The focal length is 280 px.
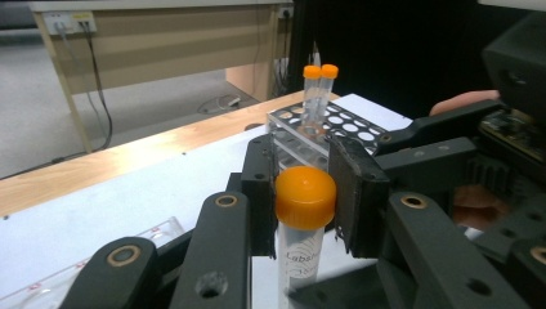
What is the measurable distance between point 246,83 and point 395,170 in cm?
206.0

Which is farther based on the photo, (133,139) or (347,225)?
(133,139)

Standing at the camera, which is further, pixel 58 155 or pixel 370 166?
pixel 58 155

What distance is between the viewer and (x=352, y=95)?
1.991ft

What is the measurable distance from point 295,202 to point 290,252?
0.074 ft

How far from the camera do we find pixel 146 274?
5.3 centimetres

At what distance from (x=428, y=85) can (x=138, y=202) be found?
3.663ft

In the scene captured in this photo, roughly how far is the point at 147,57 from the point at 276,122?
127.4 centimetres

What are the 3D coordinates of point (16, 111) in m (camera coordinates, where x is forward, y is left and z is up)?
(1.812, 1.675, 0.281)

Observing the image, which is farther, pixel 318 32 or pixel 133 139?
pixel 133 139

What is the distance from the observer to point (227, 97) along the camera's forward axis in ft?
7.098

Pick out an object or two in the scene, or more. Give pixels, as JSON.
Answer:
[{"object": "clear tube", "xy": [300, 256]}]

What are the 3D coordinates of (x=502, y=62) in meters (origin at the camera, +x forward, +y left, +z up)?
(0.106, -0.088, 0.035)

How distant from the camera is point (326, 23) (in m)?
1.408

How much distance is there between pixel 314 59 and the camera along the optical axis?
157.9cm

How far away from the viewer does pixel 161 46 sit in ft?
4.611

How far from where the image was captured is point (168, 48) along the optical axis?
4.681 ft

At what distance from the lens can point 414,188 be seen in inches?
5.00
